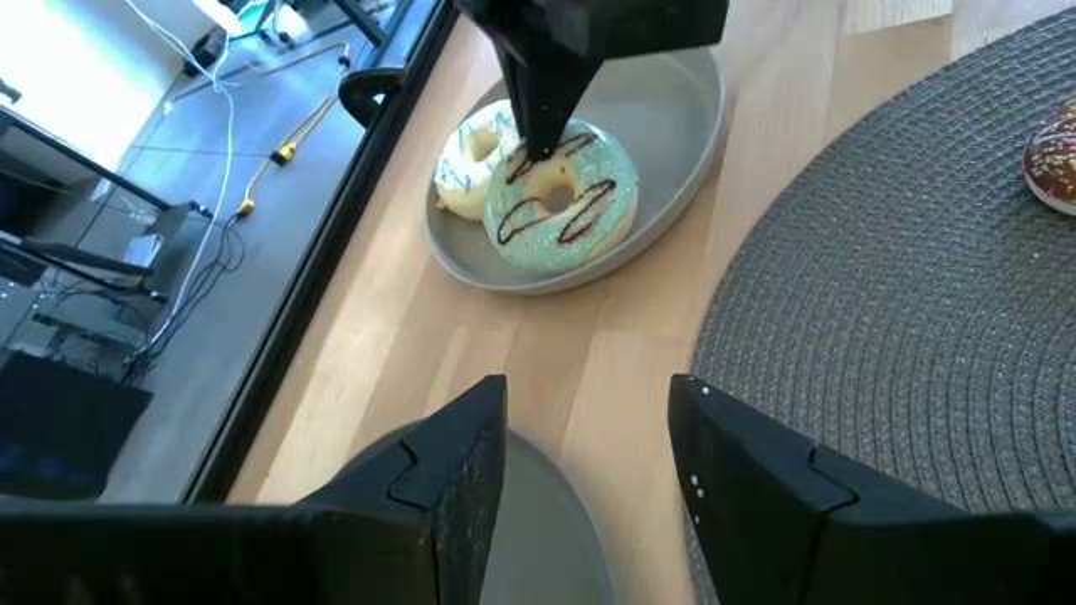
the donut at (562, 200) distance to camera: 28.5 cm
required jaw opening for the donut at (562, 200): 8.1 cm
